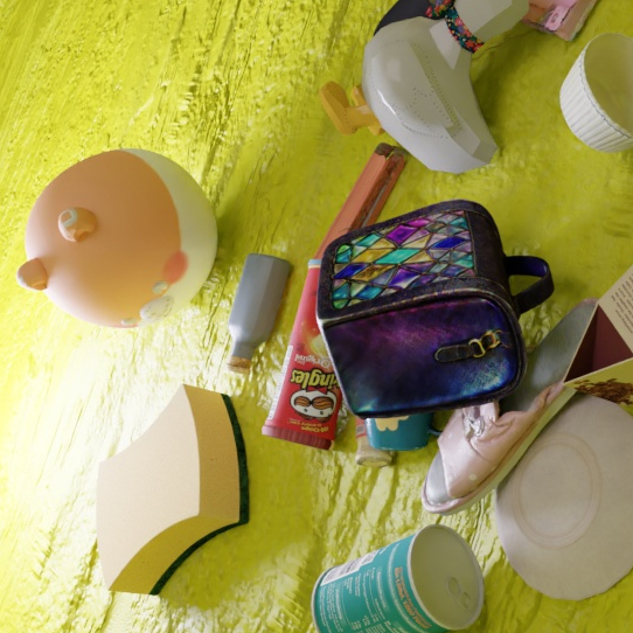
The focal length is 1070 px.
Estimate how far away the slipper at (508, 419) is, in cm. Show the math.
Edge pixels: (592, 319), (421, 491)
Actual size parallel to the image plane ≈ 23.4 cm
Size in pixels = √((592 - 421)² + (491 - 319)²) = 243 px
Distance = focal length · actual size / size in pixels = 1070 · 23.4 / 243 = 103.0 cm
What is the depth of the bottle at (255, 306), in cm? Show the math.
Edge pixels: (272, 256), (238, 372)
Actual size parallel to the image plane ≈ 16.3 cm
Size in pixels = √((272 - 238)² + (372 - 256)²) = 121 px
Distance = focal length · actual size / size in pixels = 1070 · 16.3 / 121 = 144.1 cm
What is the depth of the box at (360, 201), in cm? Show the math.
Edge pixels: (385, 142), (318, 259)
Actual size parallel to the image plane ≈ 16.8 cm
Size in pixels = √((385 - 318)² + (259 - 142)²) = 135 px
Distance = focal length · actual size / size in pixels = 1070 · 16.8 / 135 = 133.2 cm
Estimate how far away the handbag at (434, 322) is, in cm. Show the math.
Edge pixels: (316, 292), (553, 292)
Actual size parallel to the image plane ≈ 23.1 cm
Size in pixels = 553 - 316 = 237 px
Distance = focal length · actual size / size in pixels = 1070 · 23.1 / 237 = 104.3 cm
